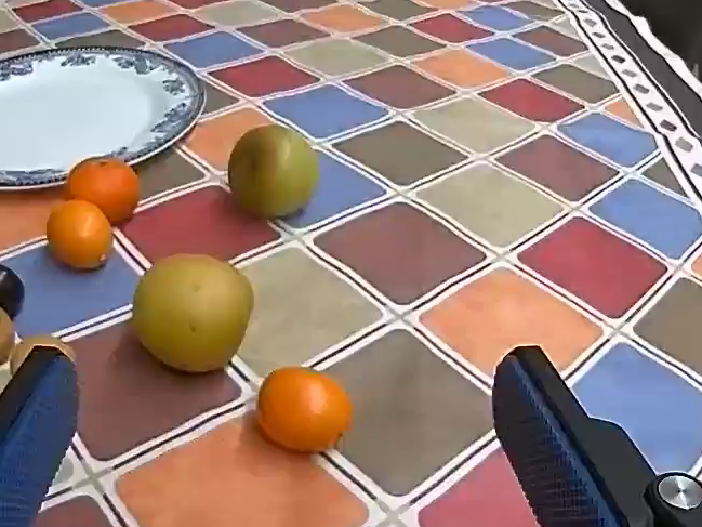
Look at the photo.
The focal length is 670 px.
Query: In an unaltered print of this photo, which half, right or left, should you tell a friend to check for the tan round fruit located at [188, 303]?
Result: left
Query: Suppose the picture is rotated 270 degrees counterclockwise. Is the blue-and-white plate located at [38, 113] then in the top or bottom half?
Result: top
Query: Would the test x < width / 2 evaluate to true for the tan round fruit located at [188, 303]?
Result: yes
